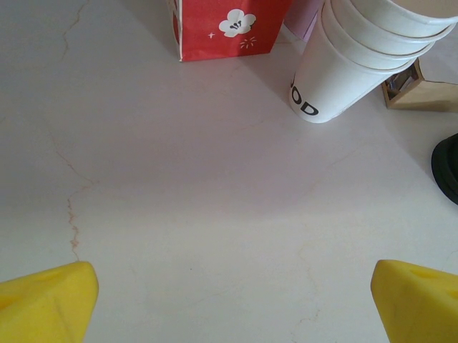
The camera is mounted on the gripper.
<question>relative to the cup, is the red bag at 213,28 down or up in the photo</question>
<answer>up</answer>
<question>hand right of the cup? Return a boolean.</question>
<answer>false</answer>
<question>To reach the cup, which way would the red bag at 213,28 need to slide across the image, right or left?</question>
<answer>right</answer>
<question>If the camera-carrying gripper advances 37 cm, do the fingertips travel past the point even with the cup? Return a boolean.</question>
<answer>true</answer>
